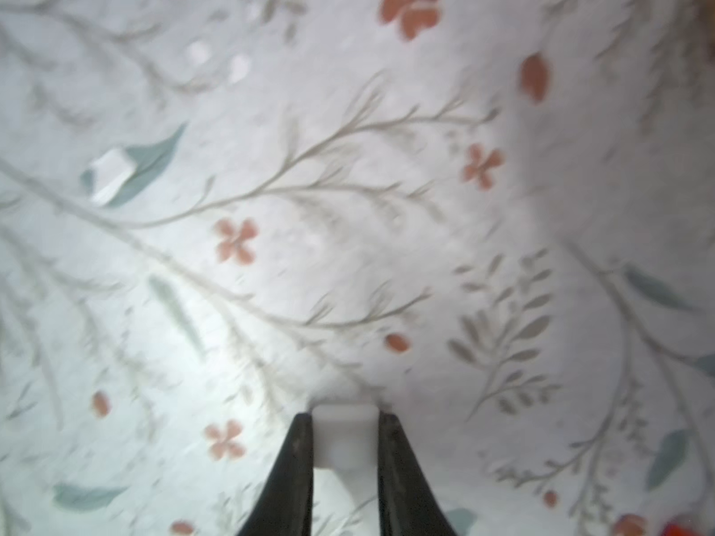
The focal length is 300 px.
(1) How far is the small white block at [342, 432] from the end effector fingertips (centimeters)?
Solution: about 0.2 cm
